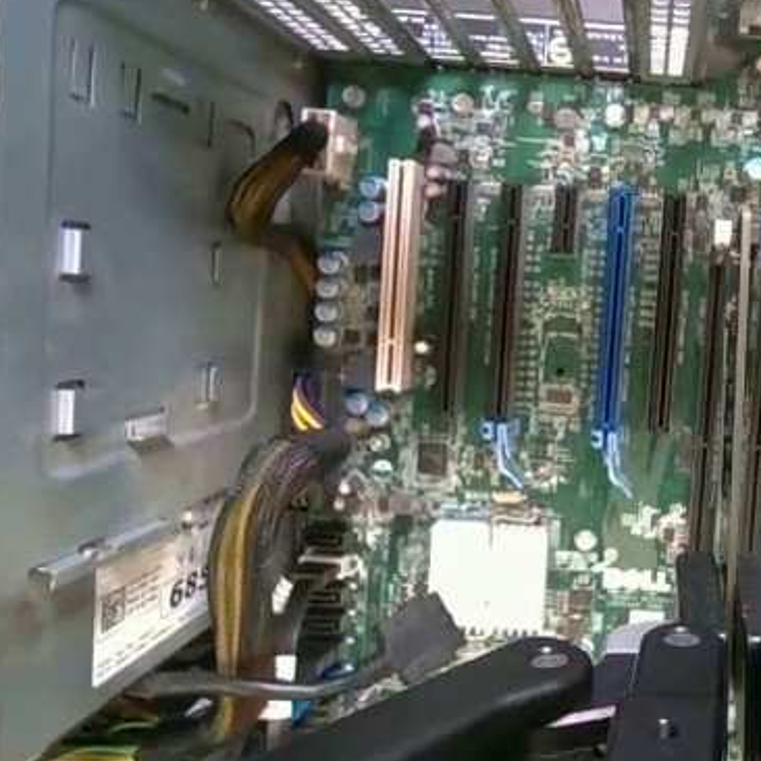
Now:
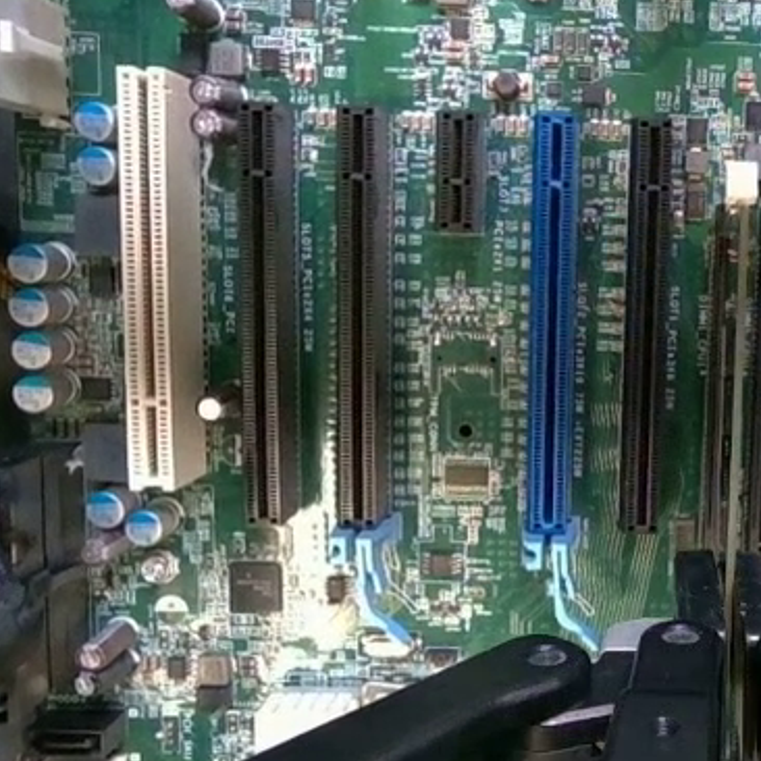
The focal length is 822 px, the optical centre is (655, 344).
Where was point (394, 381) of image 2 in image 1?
[520, 340]
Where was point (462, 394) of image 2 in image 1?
[559, 348]
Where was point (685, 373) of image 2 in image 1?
[689, 342]
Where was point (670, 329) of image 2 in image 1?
[682, 316]
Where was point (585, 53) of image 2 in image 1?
[639, 156]
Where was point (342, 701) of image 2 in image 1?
[479, 530]
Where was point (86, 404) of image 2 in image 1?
[346, 344]
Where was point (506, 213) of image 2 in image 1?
[590, 245]
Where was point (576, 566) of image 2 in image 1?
[621, 454]
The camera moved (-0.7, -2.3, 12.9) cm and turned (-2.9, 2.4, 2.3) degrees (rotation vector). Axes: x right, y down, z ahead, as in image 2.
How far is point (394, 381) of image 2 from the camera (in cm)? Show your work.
Same point in image 1: (520, 340)
Lens distortion: small
Corrected for the turn = (520, 340) rotated by (2.9, -2.4, -2.3) degrees = (483, 304)
Parallax in x = 483 - 394 = 89 px
Pixels from centre = 483 - 655 = -172 px
Depth = (focal length * move right - pixels from centre * move ahead) / parallax = (822 * (-0.7) - (-172) * 12.9) / 89 = (-575.4 - (-2218.8)) / 89 = 1643.4 / 89 = 18.5 cm
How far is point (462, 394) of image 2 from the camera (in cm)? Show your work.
Same point in image 1: (559, 348)
Lens distortion: small
Corrected for the turn = (559, 348) rotated by (2.9, -2.4, -2.3) degrees = (523, 311)
Parallax in y = 311 - 394 = -83 px
Pixels from centre = 311 - 344 = -33 px
Depth = (focal length * move down - pixels from centre * move ahead) / parallax = (822 * (-2.3) - (-33) * 12.9) / (-83) = (-1890.6 - (-425.7)) / (-83) = -1464.9 / (-83) = 17.6 cm
